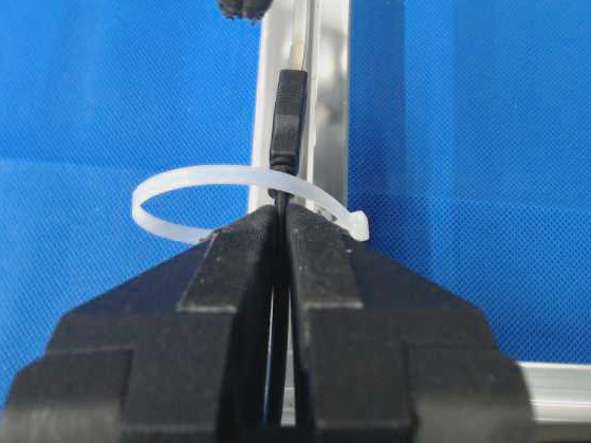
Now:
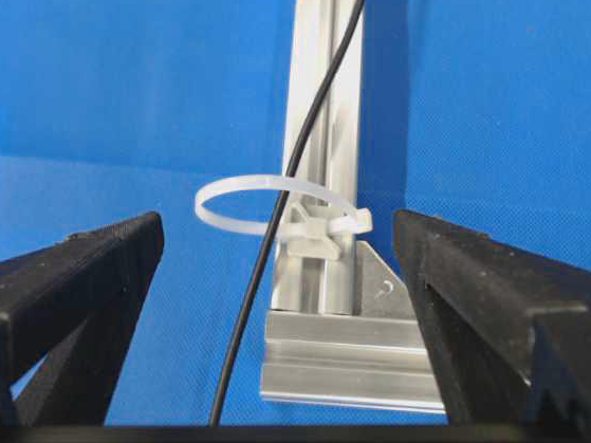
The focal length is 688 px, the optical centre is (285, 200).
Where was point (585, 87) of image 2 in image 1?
out of view
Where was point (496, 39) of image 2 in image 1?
[510, 7]
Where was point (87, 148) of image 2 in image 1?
[5, 140]
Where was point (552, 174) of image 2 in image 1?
[585, 169]
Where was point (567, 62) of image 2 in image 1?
out of view
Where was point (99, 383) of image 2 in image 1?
on the gripper
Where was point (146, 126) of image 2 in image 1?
[81, 112]
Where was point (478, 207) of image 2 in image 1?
[497, 210]
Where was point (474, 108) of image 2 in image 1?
[487, 89]
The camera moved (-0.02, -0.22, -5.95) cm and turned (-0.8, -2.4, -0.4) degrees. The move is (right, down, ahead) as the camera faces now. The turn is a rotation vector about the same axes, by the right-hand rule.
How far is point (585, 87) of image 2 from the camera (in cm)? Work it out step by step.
In image 1: out of view, so can't triangulate
Depth ≈ 30.4 cm
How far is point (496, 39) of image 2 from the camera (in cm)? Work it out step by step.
In image 1: (510, 7)
Lens distortion: small
Without the rotation = (510, 7) rotated by (0.8, 2.4, 0.4) degrees = (545, -5)
Parallax in x = 545 − 496 = 49 px
Pixels from centre = 545 − 285 = 260 px
Depth = (focal length × move right − pixels from centre × move ahead) / parallax = (688 × (-0.02) − 260 × (-5.95)) / 49 = (-13.76 − (-1547)) / 49 = 1533.24 / 49 = 31.3 cm
